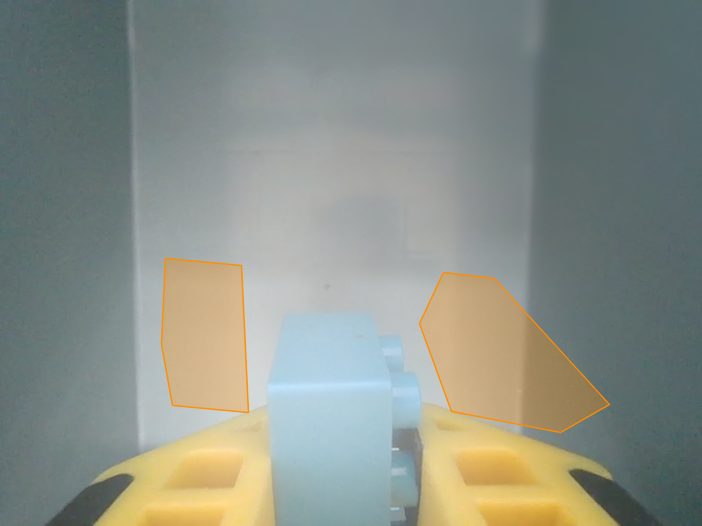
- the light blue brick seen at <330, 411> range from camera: 64 millimeters.
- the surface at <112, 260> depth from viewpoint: 133 millimeters.
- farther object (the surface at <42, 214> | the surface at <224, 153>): The surface at <224, 153>.
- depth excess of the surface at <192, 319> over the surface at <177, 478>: 78 millimeters.
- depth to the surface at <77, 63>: 117 millimeters.
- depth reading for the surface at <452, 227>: 136 millimeters.
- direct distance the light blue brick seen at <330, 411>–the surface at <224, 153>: 98 millimeters.
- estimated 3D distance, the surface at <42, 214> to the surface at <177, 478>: 78 millimeters.
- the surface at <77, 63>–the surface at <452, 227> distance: 118 millimeters.
